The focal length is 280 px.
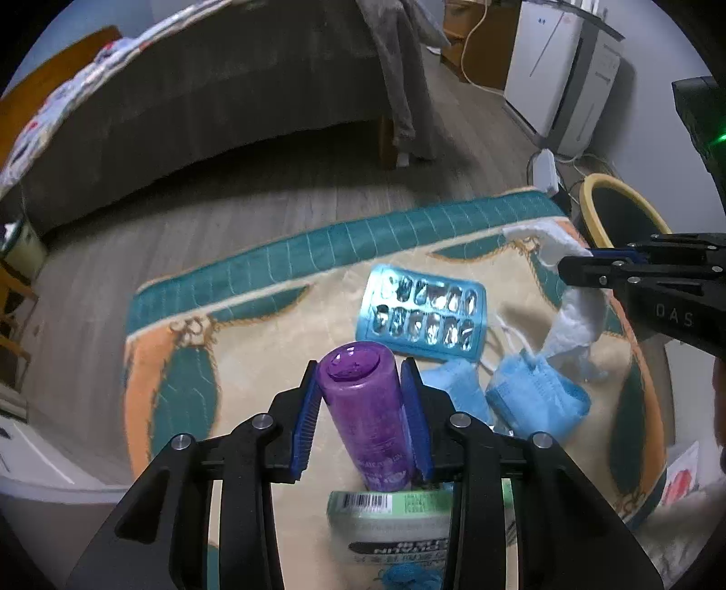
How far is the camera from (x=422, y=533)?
104mm

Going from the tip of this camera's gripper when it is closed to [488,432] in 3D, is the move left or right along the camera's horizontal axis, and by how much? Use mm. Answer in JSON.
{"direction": "right", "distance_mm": 36}

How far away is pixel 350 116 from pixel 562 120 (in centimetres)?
74.7

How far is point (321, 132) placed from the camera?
758 millimetres

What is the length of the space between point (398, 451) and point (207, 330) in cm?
18.2

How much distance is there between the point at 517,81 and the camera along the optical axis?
0.730 meters

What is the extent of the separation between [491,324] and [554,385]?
7.7cm

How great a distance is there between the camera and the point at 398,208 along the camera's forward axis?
59.1cm

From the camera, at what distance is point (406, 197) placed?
60.7cm

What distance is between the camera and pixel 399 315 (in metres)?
0.211

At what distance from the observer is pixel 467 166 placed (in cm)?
67.1

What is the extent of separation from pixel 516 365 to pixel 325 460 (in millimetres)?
149

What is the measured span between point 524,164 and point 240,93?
80.8cm

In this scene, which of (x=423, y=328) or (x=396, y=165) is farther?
(x=396, y=165)

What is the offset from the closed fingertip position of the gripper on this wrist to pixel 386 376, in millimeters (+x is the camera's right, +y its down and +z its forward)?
(9, -6, -29)

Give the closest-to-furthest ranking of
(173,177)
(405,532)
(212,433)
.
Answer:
(405,532) → (212,433) → (173,177)

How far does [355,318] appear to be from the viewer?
0.218 metres

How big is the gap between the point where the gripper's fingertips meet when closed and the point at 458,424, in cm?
6.4

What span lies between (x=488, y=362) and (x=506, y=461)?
148 mm

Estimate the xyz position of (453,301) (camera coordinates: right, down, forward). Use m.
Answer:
(0.070, 0.001, 0.211)

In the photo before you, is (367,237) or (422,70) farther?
(422,70)

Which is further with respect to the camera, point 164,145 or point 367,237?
point 164,145

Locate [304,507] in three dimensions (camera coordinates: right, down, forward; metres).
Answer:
(-0.042, 0.147, 0.154)

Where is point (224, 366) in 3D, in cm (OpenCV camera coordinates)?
(-11.2, 5.4, 20.1)

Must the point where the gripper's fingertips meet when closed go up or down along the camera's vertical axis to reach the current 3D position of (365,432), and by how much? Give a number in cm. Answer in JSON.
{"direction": "down", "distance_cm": 2.0}

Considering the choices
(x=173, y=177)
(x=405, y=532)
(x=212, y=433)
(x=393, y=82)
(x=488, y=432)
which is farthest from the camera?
(x=173, y=177)

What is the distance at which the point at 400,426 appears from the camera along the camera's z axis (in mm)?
110
